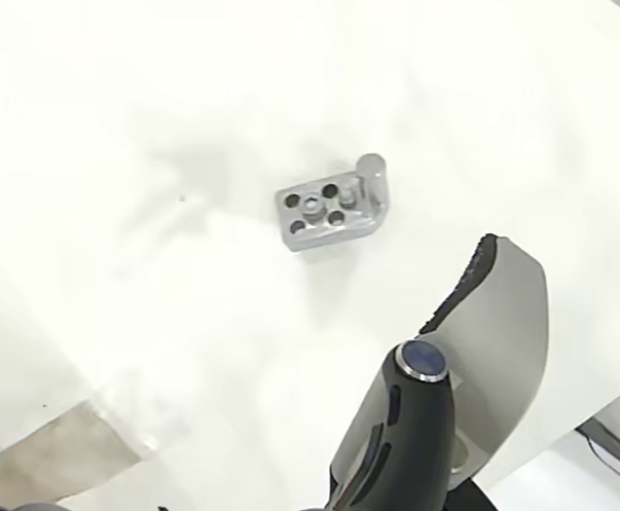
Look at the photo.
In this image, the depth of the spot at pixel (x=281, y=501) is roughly 27 cm.
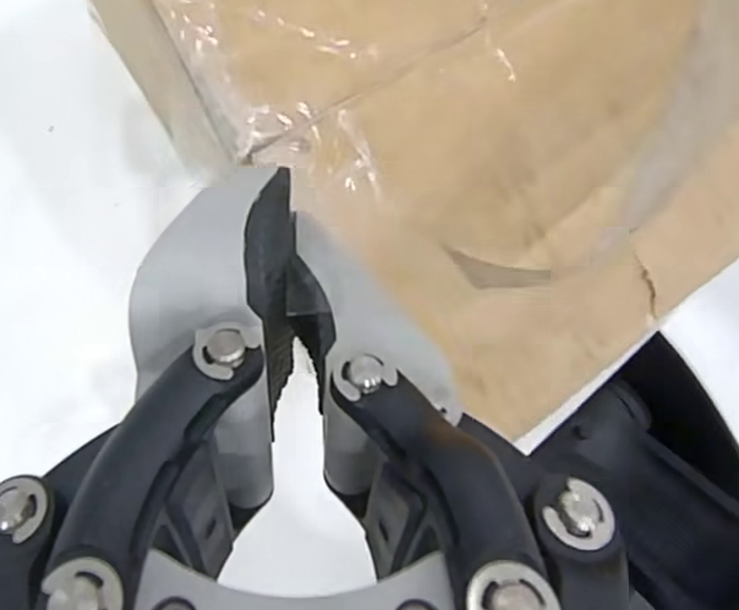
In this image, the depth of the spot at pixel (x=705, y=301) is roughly 93 cm.
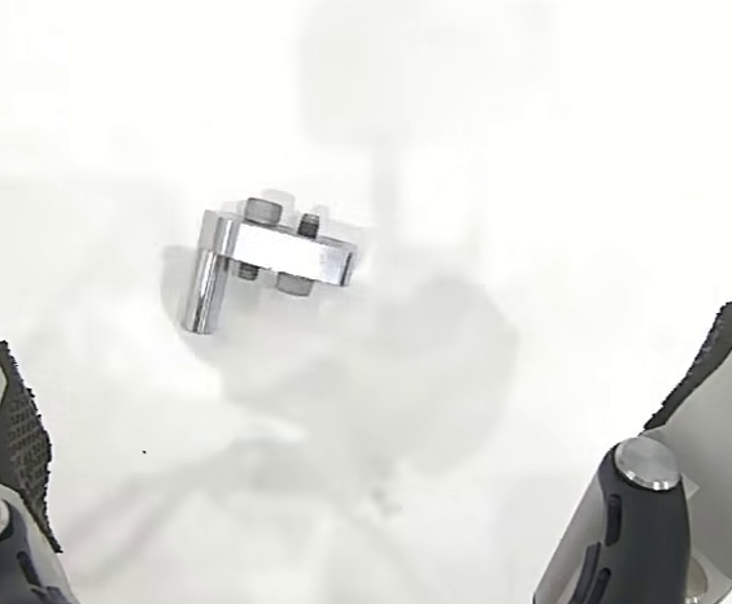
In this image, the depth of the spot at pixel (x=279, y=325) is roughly 19 cm.
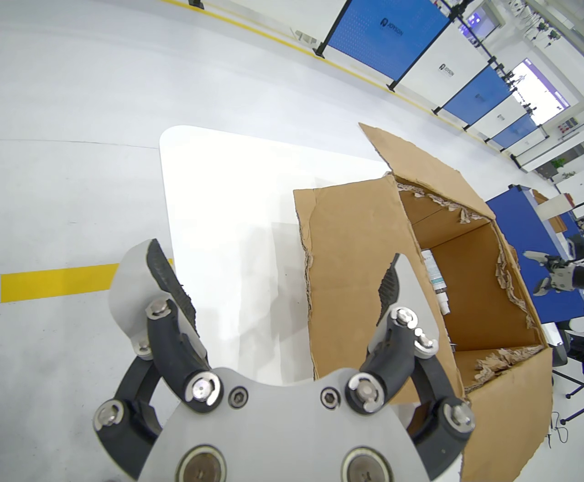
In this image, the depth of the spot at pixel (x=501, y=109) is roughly 413 cm.
